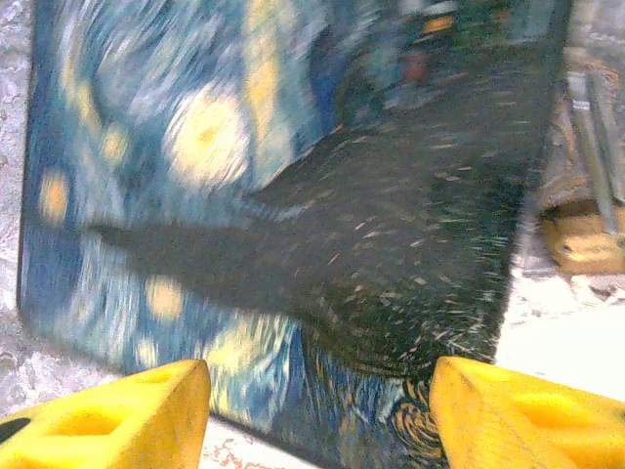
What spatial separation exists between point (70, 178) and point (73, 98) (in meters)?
0.054

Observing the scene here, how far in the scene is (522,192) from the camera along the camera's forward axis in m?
0.156

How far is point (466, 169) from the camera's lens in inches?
6.25

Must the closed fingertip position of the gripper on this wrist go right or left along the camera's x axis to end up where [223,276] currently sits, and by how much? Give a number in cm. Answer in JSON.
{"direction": "left", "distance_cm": 5.2}

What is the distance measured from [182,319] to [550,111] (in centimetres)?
21.9

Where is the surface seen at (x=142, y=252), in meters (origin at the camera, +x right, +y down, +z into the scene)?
(-0.110, 0.012, 0.250)

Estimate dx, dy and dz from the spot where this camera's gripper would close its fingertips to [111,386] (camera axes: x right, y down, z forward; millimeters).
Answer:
(-42, -4, -17)

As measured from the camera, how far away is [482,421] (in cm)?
6.9

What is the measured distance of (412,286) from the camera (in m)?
0.170

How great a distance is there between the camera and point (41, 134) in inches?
10.64

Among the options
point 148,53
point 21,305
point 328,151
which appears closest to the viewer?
point 328,151

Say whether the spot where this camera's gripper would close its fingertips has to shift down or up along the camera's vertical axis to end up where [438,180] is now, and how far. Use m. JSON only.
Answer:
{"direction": "up", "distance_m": 0.058}

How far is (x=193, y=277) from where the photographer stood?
0.757 ft

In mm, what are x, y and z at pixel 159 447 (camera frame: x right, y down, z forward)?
(-27, 37, 67)

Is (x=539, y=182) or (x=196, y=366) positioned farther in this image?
(x=539, y=182)

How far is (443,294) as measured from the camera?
166 millimetres

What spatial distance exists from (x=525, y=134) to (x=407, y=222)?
58 millimetres

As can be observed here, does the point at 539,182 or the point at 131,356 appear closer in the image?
the point at 539,182

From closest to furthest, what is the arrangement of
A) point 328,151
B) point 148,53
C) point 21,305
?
1. point 328,151
2. point 148,53
3. point 21,305

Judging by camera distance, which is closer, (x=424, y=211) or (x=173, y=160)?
(x=424, y=211)

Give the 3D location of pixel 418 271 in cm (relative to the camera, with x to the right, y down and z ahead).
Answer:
(4.8, 1.6, 16.9)

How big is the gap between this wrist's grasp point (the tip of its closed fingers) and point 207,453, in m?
0.177

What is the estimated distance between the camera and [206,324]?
228 mm

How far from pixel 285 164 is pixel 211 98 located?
65mm

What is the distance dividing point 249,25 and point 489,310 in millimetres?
180

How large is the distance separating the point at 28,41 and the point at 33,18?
0.016 meters

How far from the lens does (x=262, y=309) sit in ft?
0.691
